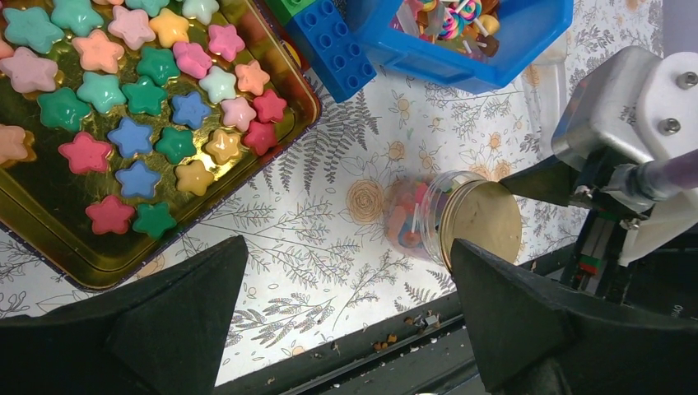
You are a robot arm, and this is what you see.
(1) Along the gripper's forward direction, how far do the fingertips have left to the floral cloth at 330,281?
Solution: 59 millimeters
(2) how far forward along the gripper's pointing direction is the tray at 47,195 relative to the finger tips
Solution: 49 millimeters
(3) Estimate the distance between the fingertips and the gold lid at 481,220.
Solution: 158 millimeters
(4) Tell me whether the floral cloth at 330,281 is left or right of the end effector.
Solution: left
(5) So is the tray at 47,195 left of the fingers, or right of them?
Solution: left
